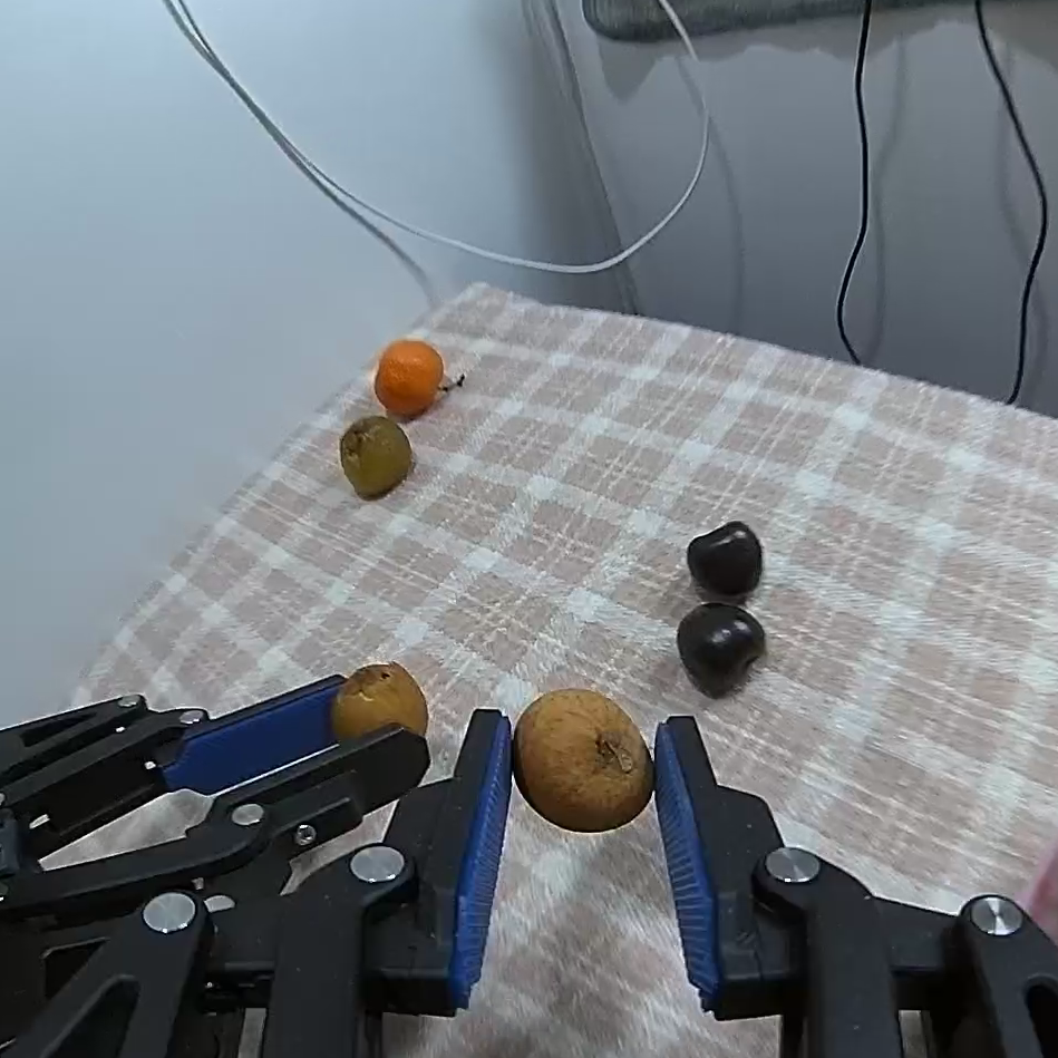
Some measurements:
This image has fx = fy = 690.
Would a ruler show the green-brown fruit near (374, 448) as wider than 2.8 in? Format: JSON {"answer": false}
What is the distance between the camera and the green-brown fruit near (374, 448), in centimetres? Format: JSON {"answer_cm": 29.2}
